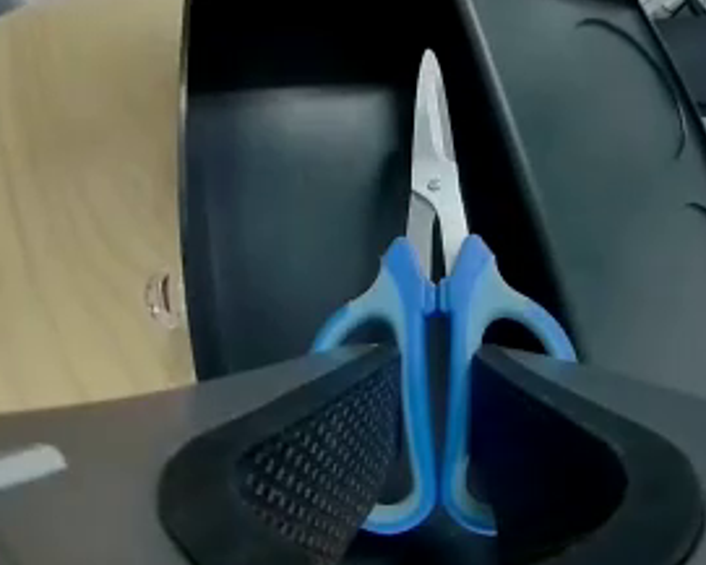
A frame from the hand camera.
### How far off is the lid at pixel (610, 186) from whoever took this picture? Answer in a sentence.
The estimated depth of the lid at pixel (610, 186) from the camera is 12.3 cm.

### What's the z-distance of point (571, 32) from the camera? Answer in a sentence.
Point (571, 32) is at a depth of 12.9 cm.

### what is distance between the lid at pixel (610, 186) and point (657, 136)
Answer in a sentence.
From the lid at pixel (610, 186) to point (657, 136) it is 5.1 cm.

### Let me know the depth of point (100, 256). Answer in a sentence.
Along the camera's viewing axis, point (100, 256) is 16.4 cm out.

### Camera distance of point (626, 290)? Answer in a sentence.
Point (626, 290) appears at a camera distance of 11.9 cm.

### How far would I have to move to get from point (571, 32) to point (636, 123) in a straight line? Answer in a sentence.
Point (636, 123) lies at a distance from point (571, 32) of about 5.2 cm.

### What's the depth of point (636, 123) in this frame? Answer in a sentence.
From the viewpoint of this photo, point (636, 123) is 13.2 cm away.

### What's the distance from my viewpoint to point (704, 318)? Answer in a sentence.
The range from the camera to point (704, 318) is 12.8 cm.

